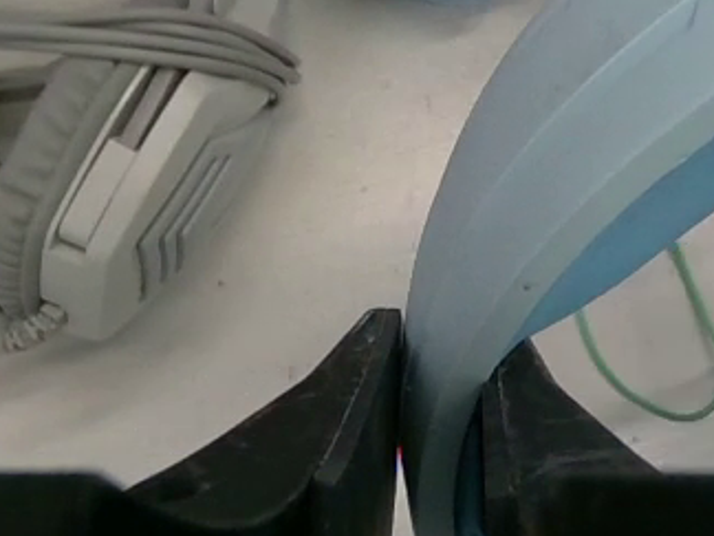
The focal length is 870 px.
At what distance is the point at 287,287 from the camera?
35.4 centimetres

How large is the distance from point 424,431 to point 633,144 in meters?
0.049

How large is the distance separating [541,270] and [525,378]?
15 millimetres

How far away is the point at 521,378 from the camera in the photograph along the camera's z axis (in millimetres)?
107

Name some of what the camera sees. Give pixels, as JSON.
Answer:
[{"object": "grey-white headphones", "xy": [7, 137]}]

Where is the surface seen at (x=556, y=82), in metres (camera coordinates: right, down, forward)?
(0.025, -0.023, 0.105)

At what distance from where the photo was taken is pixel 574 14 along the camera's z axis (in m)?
0.109

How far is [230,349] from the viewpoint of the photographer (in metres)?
0.353

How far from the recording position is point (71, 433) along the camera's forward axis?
0.352 metres

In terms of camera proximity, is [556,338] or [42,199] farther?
[556,338]

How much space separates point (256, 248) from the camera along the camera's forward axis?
0.353 m

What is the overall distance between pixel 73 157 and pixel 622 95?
19.2cm

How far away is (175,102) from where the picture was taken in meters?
0.259

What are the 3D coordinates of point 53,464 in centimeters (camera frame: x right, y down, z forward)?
(-11.5, 7.5, 35.2)

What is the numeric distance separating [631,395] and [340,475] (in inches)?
11.78

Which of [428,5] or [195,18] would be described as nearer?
[195,18]

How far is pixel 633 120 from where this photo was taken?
93mm
